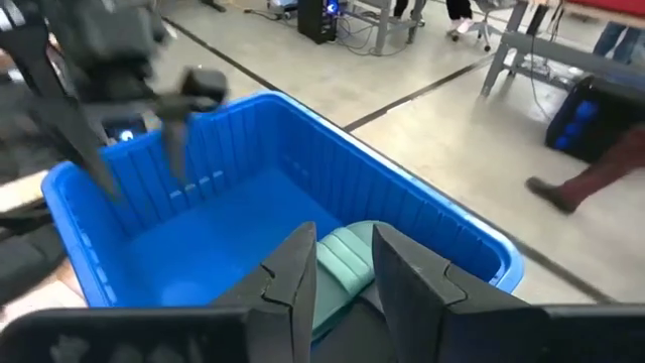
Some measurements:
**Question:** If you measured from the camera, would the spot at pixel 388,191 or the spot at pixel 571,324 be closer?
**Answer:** The spot at pixel 571,324.

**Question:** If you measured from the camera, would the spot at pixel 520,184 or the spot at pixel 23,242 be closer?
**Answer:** The spot at pixel 23,242.

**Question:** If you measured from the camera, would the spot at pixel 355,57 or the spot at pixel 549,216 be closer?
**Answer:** The spot at pixel 549,216.

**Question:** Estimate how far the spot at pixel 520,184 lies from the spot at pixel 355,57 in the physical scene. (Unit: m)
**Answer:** 2.00 m.

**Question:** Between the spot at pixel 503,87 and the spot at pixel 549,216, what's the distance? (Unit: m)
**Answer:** 1.59 m.

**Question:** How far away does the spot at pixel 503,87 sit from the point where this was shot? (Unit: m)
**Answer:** 3.00 m.

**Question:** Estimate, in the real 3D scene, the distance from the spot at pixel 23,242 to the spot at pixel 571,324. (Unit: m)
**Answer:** 0.75 m.

